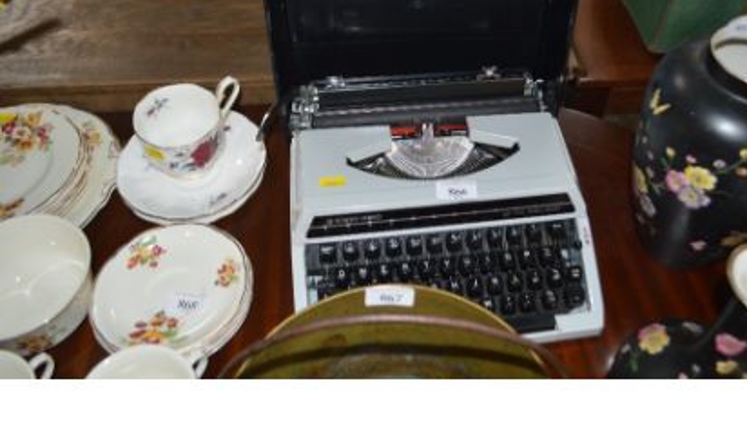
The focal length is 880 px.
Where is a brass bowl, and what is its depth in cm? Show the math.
Location: (392, 342)
Opposite edges: (225, 367), (544, 349)
Apparent size = √((544 - 225)² + (367 - 349)²) = 320 px
Actual size ≈ 26.1 cm
Distance = focal length · actual size / apparent size = 880 · 26.1 / 320 = 71.8 cm
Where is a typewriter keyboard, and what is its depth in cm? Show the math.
Location: (466, 269)
Opposite edges: (307, 258), (582, 273)
Apparent size = √((582 - 307)² + (273 - 258)²) = 275 px
Actual size ≈ 26.1 cm
Distance = focal length · actual size / apparent size = 880 · 26.1 / 275 = 83.5 cm
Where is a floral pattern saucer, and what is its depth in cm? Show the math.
Location: (173, 291)
Opposite edges: (89, 313), (251, 271)
Apparent size = √((251 - 89)² + (313 - 271)²) = 167 px
Actual size ≈ 15.6 cm
Distance = focal length · actual size / apparent size = 880 · 15.6 / 167 = 82.2 cm
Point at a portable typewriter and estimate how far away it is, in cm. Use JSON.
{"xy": [432, 93], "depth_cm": 91.9}
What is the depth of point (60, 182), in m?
0.894
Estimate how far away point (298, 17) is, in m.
0.891
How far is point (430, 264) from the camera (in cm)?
82.9
